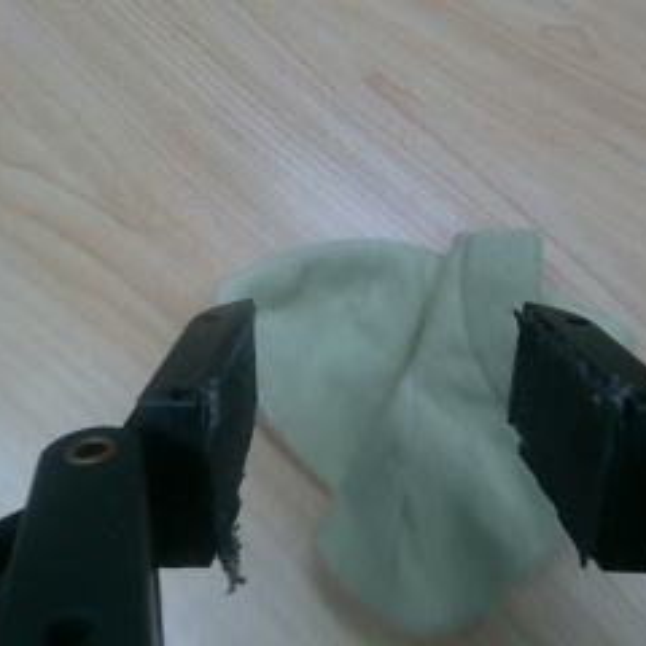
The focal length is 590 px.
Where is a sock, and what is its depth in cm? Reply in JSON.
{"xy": [391, 458], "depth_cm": 14.4}
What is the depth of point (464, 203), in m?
0.179
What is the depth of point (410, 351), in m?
0.154
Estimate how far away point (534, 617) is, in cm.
13.6
